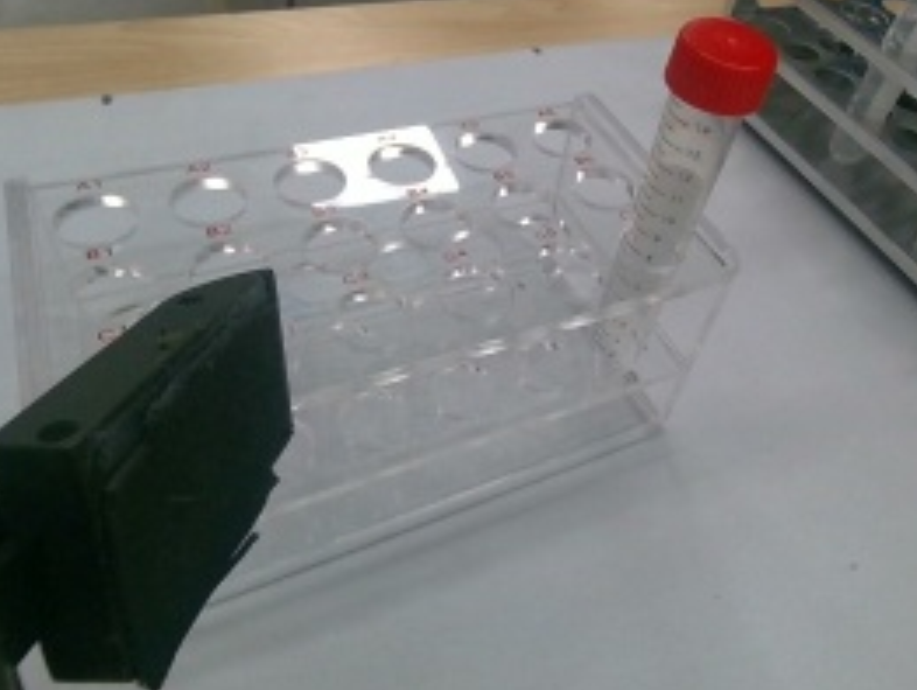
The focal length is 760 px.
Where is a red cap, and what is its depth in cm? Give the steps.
Location: (722, 61)
Edges: (673, 49), (769, 81)
Size in pixels = sqrt((769 - 673)^2 + (81 - 49)^2) = 101 px
Actual size: about 2.0 cm
Distance from the camera = focal length * actual size / size in pixels = 760 * 2.0 / 101 = 15.0 cm
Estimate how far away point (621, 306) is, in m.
0.179
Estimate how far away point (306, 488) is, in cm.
19.6
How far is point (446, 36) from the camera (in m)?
0.432
